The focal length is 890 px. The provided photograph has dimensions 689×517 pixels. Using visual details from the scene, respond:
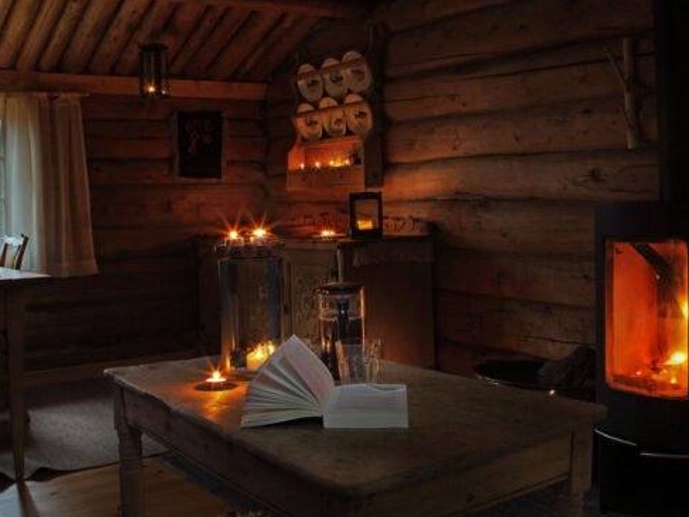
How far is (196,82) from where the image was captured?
698 cm

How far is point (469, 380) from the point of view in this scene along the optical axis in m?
2.35

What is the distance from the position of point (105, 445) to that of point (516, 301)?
236 centimetres

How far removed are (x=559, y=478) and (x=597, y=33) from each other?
3.05 meters

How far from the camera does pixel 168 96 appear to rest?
6.90 metres

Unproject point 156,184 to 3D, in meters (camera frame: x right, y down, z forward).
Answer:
(-1.47, -0.58, 6.96)

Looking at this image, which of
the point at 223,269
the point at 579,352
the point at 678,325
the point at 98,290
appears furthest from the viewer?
the point at 98,290

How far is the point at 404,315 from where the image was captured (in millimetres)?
5434

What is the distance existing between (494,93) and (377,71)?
3.70 feet

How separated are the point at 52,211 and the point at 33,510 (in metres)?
2.96

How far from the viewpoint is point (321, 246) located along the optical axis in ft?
18.1

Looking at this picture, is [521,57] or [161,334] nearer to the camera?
[521,57]

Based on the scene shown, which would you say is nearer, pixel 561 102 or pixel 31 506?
pixel 31 506

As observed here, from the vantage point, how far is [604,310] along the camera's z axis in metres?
3.44

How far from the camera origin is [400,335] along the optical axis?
5.43m

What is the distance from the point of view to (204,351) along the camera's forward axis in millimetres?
6885

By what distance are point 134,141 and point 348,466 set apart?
557 centimetres

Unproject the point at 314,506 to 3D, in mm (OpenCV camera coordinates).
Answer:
(-57, 465, 1673)

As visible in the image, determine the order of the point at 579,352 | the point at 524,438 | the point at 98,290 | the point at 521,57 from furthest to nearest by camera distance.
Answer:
1. the point at 98,290
2. the point at 521,57
3. the point at 579,352
4. the point at 524,438

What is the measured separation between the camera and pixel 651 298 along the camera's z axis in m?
3.36

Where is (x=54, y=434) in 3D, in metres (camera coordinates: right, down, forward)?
(-1.60, 0.97, 4.92)

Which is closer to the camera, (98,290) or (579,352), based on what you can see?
(579,352)

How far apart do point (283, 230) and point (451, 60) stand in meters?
2.30
